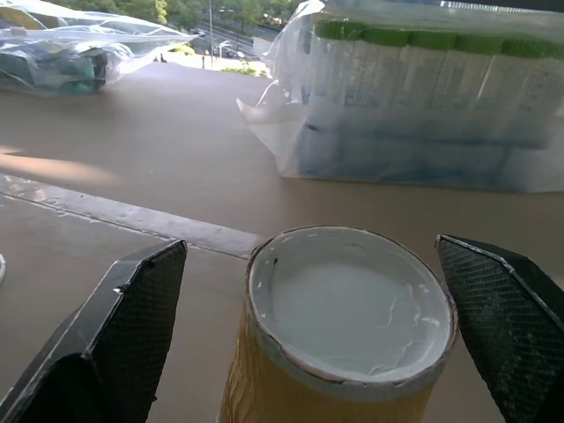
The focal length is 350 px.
Which is at less depth: the point at (465,310) or the point at (66,226)? -> The point at (465,310).
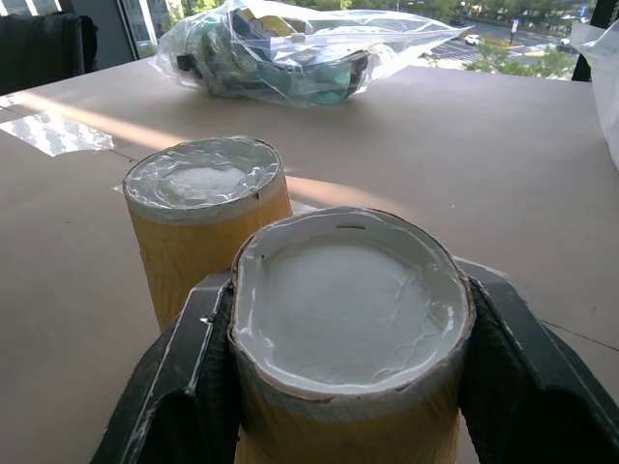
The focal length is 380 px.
Which is at less depth: the point at (258,95) or the point at (491,358)? -> The point at (491,358).
